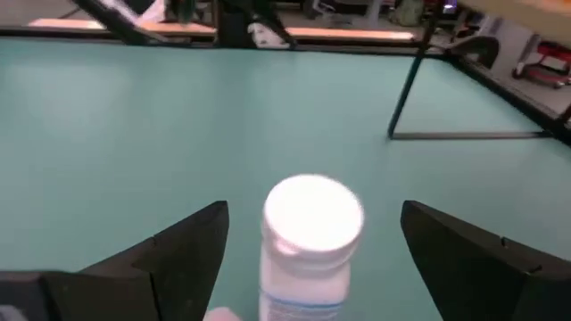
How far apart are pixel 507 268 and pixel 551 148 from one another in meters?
0.357

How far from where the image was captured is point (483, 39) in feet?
1.639

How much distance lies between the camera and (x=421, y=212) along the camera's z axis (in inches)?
3.64

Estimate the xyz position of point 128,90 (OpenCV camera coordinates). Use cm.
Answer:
(-18.3, -8.3, 33.2)

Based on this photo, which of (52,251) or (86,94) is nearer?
(52,251)

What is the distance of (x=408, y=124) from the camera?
33.1cm

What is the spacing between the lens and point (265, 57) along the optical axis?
1.453ft

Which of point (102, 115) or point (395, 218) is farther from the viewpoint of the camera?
point (102, 115)

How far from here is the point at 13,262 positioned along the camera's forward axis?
6.76 inches

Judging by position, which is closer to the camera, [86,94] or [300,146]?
[300,146]

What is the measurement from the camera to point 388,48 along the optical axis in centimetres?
50.0

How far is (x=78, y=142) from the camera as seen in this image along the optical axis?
0.847 feet

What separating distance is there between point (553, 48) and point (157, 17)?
3.860 meters

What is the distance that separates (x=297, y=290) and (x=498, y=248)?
0.228 feet

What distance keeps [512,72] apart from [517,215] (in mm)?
3518

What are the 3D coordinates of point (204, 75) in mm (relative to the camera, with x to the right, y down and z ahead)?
(-108, -114, 380)

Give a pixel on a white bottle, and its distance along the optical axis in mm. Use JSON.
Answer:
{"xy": [309, 241], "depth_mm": 104}

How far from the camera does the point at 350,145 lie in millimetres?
291
